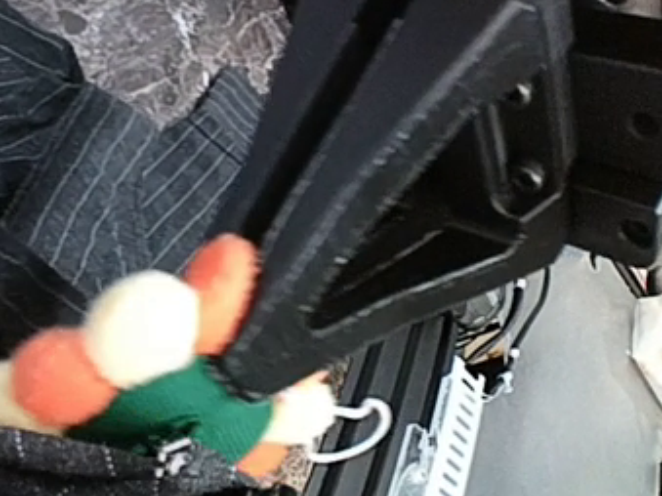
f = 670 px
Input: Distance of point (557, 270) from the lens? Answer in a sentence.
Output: The image puts point (557, 270) at a depth of 0.652 m.
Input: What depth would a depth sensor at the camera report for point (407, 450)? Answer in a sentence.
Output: The range from the camera to point (407, 450) is 0.397 m.
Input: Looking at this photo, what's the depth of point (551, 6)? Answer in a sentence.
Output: Point (551, 6) sits 0.106 m from the camera.
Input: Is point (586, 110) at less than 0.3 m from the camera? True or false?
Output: true
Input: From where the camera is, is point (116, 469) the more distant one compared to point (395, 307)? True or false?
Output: false
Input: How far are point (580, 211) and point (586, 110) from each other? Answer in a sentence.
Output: The Euclidean distance from point (580, 211) to point (586, 110) measures 0.023 m.
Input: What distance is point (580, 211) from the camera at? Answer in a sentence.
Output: Point (580, 211) is at a depth of 0.138 m.
